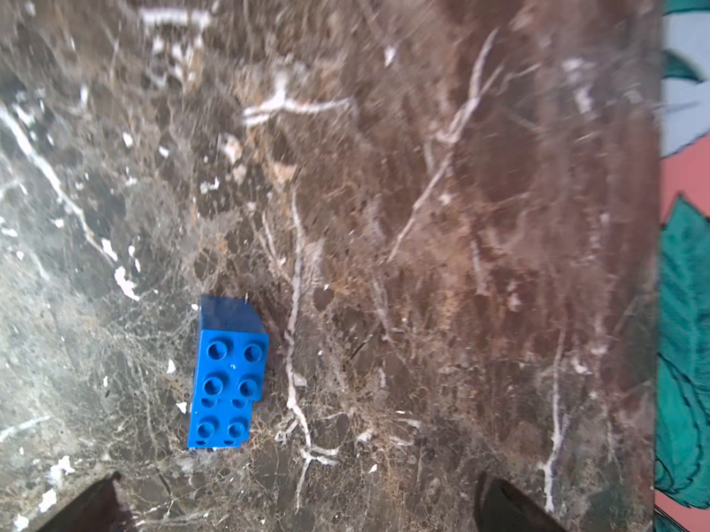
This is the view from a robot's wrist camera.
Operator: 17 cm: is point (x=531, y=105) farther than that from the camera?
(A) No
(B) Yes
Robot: B
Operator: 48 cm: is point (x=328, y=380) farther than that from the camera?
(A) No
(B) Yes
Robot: A
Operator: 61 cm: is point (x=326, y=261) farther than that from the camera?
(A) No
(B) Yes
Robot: A
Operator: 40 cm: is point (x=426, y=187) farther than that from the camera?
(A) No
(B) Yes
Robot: A
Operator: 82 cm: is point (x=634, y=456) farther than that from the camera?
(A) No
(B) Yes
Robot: A
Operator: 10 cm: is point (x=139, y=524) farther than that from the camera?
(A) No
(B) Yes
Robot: B
